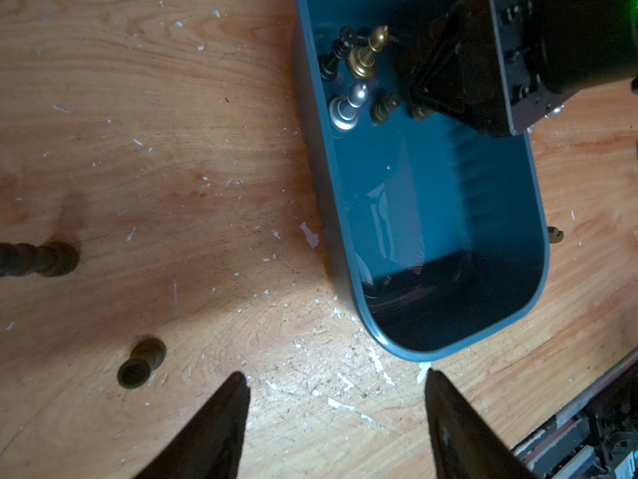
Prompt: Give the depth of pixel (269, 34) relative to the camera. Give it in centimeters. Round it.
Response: Around 20 cm.

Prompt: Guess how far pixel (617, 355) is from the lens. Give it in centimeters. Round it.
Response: 32 cm, roughly.

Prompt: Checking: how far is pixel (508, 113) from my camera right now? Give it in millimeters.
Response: Roughly 131 mm from the viewpoint.

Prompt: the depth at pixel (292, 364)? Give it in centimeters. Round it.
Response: Somewhere near 19 cm.

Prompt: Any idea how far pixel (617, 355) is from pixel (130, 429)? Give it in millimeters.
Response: I get 512 mm.

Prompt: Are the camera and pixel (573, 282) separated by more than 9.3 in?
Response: Yes

